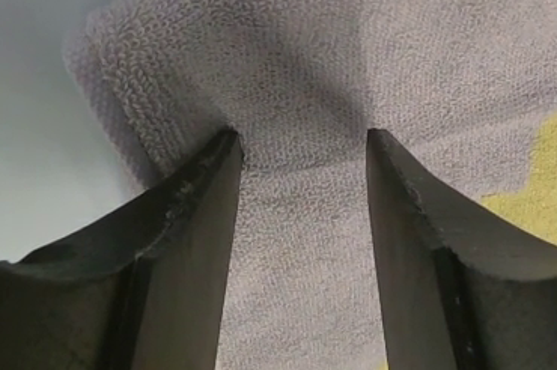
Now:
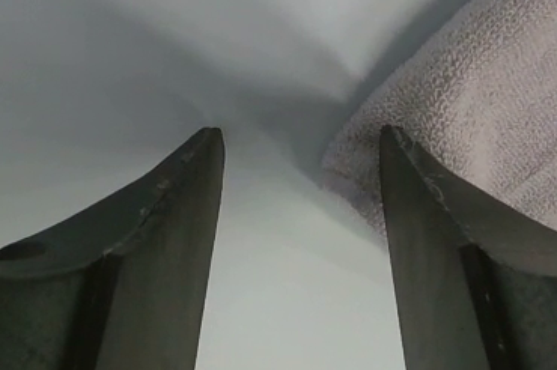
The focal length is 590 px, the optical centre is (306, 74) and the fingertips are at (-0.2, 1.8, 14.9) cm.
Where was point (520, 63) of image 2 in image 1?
[369, 25]
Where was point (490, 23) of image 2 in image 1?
out of view
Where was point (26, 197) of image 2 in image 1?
out of view
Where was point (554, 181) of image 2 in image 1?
[333, 186]
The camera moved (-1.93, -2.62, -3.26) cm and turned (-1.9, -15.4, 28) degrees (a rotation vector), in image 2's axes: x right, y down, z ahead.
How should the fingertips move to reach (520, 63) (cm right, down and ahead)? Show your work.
Same point in image 1: (369, 25)
Lens distortion: small
Without the rotation = (369, 25) rotated by (1.9, 15.4, -28) degrees = (494, -63)
Parallax in y = -63 - 63 = -126 px
Pixels from centre = -63 - 74 = -137 px
Depth = (focal length · move down - pixels from centre · move ahead) / parallax = (590 · (-2.62) - (-137) · (-3.26)) / (-126) = (-1545.8 - 446.62) / (-126) = -1992.42 / (-126) = 15.8 cm
Right of the camera = (x - centre x) · depth / focal length = (520 - 306) · 15.8 / 590 = 5.7 cm
Down from the camera = (y - centre y) · depth / focal length = (63 - 74) · 15.8 / 590 = -0.3 cm
From the fingertips = (right, down, depth) - fingertips = (5.7, -0.3, 15.8) - (-0.2, 1.8, 14.9) = (5.9, -2.1, 0.9) cm
Between the fingers? no
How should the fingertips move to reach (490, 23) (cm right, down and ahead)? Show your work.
Same point in image 1: out of view, so can't triangulate
Depth ≈ 15.8 cm
Right of the camera = (x - centre x) · depth / focal length = (490 - 306) · 15.8 / 590 = 4.9 cm
Down from the camera = (y - centre y) · depth / focal length = (23 - 74) · 15.8 / 590 = -1.4 cm
From the fingertips = (right, down, depth) - fingertips = (4.9, -1.4, 15.8) - (-0.2, 1.8, 14.9) = (5.1, -3.2, 0.9) cm
Between the fingers? no
